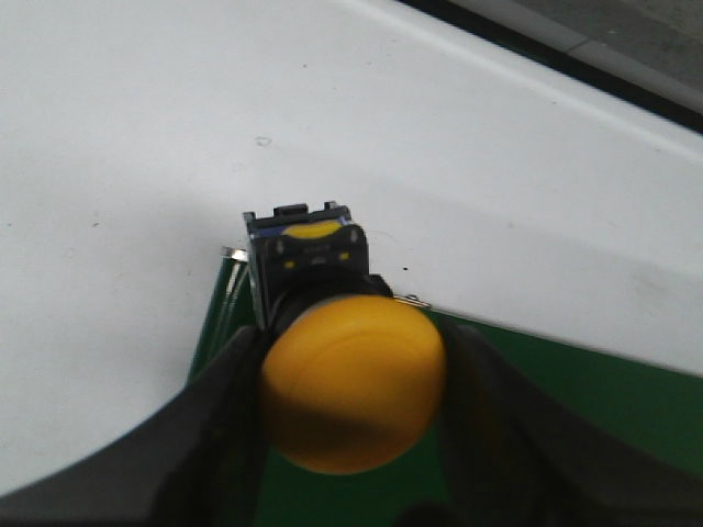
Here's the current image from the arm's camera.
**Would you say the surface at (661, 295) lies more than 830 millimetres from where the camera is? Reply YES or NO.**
NO.

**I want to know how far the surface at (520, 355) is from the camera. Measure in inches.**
11.8 inches.

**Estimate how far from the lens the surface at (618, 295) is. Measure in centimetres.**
39.8 centimetres.

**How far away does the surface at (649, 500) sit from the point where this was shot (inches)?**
2.3 inches.

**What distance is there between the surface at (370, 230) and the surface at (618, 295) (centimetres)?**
19.6 centimetres.

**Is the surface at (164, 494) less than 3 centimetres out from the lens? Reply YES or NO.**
NO.

